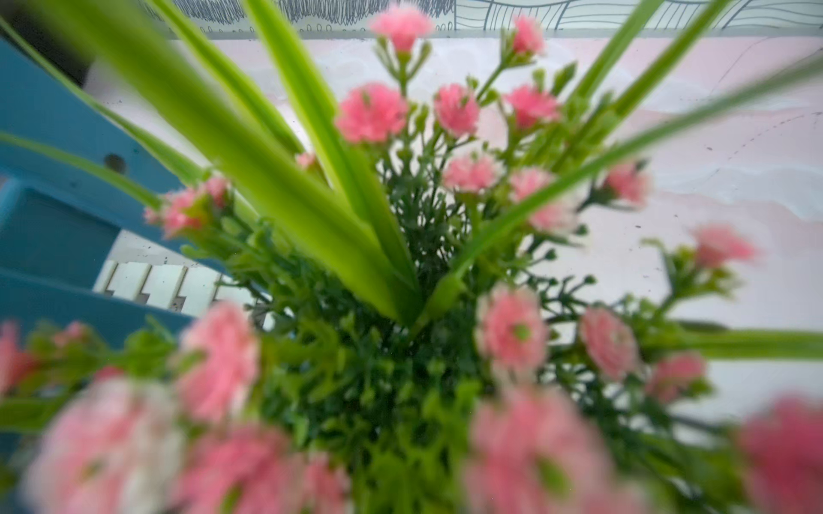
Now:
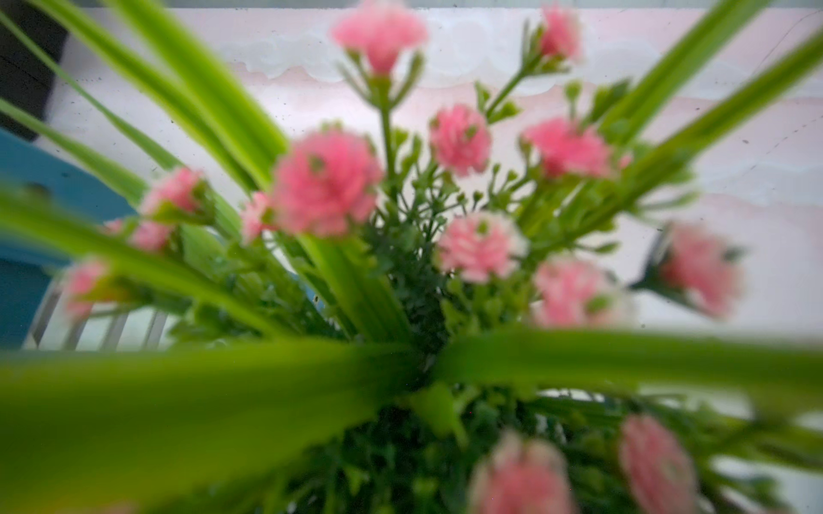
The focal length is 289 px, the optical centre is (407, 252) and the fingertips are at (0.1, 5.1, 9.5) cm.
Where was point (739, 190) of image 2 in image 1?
[707, 190]
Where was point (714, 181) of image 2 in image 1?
[684, 183]
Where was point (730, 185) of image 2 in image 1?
[699, 186]
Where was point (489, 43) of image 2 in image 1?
[477, 67]
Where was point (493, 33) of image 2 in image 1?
[482, 58]
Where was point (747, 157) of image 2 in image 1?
[712, 162]
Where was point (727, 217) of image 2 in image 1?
[698, 213]
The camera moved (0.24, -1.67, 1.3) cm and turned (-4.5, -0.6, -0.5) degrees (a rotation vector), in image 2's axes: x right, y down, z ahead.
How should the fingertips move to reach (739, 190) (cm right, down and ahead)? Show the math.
Same point in image 1: (707, 190)
Lens distortion: small
Without the rotation = (707, 190) rotated by (4.5, 0.6, 0.5) degrees = (720, 168)
Shift in y = 168 - 190 = -22 px
Pixels from centre = 168 - 252 = -84 px
Depth = (focal length · move down - pixels from centre · move ahead) / shift = (289 · (-1.67) - (-84) · 1.3) / (-22) = (-482.63 - (-109.2)) / (-22) = -373.43 / (-22) = 17.0 cm
Right of the camera ≈ 19.7 cm
Down from the camera ≈ -3.4 cm
Offset = (right, down, depth) - fingertips = (19.7, -3.4, 17.0) - (0.1, 5.1, 9.5) = (19.6, -8.5, 7.5) cm
Between the fingers? no
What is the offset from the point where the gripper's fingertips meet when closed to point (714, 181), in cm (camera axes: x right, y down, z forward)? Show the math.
Same point in image 1: (684, 183)
Lens distortion: small
Without the rotation = (684, 183) rotated by (4.5, 0.6, 0.5) degrees = (697, 160)
Shift in y = 160 - 181 = -21 px
Pixels from centre = 160 - 252 = -92 px
Depth = (focal length · move down - pixels from centre · move ahead) / shift = (289 · (-1.67) - (-92) · 1.3) / (-21) = (-482.63 - (-119.6)) / (-21) = -363.03 / (-21) = 17.3 cm
Right of the camera ≈ 18.5 cm
Down from the camera ≈ -3.9 cm
Offset = (right, down, depth) - fingertips = (18.5, -3.9, 17.3) - (0.1, 5.1, 9.5) = (18.4, -9.0, 7.8) cm
Between the fingers? no
